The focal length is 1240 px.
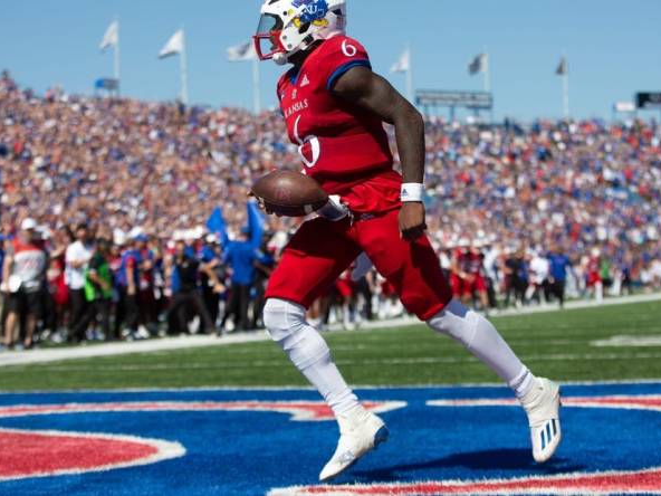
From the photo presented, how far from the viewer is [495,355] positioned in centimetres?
504

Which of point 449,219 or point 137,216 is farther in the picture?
point 449,219

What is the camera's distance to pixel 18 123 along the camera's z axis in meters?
38.6

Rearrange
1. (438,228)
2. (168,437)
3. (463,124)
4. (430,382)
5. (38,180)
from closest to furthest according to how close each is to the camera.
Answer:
(168,437) → (430,382) → (38,180) → (438,228) → (463,124)

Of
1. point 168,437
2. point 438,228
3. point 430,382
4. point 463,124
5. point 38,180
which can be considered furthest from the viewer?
point 463,124

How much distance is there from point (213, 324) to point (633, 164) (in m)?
41.7

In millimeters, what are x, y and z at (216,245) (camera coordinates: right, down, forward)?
(-2094, -51, 22654)

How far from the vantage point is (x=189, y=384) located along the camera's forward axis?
1037 cm

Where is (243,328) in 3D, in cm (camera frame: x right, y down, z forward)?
(-146, 136, 2083)

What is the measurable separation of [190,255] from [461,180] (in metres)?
33.0

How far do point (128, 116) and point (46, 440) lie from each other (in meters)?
40.4

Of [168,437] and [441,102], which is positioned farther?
[441,102]

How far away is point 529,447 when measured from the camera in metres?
5.81

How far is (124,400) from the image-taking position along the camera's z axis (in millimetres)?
9014

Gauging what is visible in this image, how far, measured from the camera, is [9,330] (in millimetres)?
17168

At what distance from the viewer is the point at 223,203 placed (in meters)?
40.9

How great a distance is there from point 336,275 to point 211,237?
18.9 metres

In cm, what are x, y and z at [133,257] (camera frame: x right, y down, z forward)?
(-317, 15, 1989)

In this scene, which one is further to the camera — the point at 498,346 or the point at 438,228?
the point at 438,228

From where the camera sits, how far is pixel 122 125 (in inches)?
1764

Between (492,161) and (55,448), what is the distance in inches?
2017

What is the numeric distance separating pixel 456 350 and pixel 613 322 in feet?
23.9

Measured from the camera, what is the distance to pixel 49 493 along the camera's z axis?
4.72 meters
